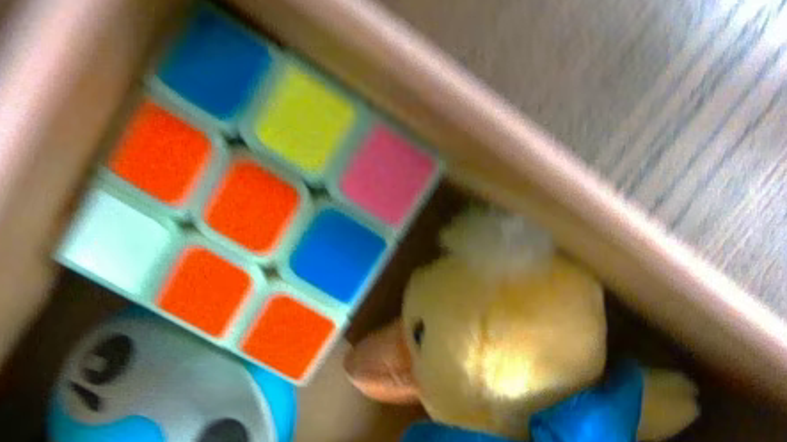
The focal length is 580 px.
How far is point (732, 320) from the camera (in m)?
0.083
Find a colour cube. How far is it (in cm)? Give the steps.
Pixel: (263, 183)
Edge pixels: (122, 124), (372, 280)
Apparent size = √((372 - 122)² + (280 - 124)²) = 295 px
Real size ≈ 5.6 cm
Depth = focal length · real size / apparent size = 580 · 5.6 / 295 = 11.0 cm
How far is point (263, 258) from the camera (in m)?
0.114
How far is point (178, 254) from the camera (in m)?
0.113
